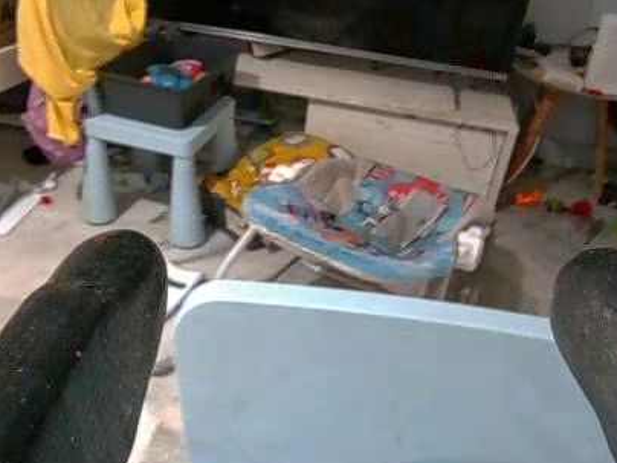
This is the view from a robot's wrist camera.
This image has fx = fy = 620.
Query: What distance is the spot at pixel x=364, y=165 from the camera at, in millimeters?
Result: 1513mm or so.
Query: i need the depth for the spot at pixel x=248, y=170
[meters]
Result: Roughly 1.551m from the viewpoint.
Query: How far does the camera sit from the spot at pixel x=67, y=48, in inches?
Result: Roughly 51.5in from the viewpoint.
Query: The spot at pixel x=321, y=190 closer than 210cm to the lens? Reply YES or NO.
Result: YES
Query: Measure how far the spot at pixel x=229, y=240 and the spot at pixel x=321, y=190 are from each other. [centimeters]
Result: About 33.4cm.
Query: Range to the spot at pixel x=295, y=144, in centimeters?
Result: Looks like 163.7cm.
